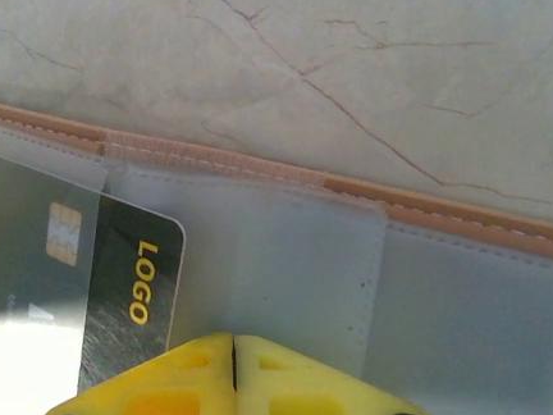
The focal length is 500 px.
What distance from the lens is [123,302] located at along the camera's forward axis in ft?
0.347

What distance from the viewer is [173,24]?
0.095 m

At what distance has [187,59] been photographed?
0.315 ft

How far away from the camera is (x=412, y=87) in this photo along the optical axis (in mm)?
87

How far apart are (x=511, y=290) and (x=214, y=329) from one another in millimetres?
54

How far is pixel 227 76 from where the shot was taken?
0.094m

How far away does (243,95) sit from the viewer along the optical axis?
3.72 inches

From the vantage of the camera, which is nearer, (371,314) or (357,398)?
(357,398)

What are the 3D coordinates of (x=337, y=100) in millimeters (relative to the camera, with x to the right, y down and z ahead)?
(11, -19, 90)

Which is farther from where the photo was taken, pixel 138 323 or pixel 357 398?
pixel 138 323

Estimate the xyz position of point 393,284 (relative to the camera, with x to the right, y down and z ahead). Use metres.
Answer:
(0.021, 0.014, 0.094)

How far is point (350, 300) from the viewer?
3.78 inches

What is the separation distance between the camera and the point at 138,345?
0.107 metres

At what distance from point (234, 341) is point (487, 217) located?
47 millimetres

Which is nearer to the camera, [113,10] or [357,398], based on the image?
[357,398]

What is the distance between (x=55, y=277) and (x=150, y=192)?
1.27 inches

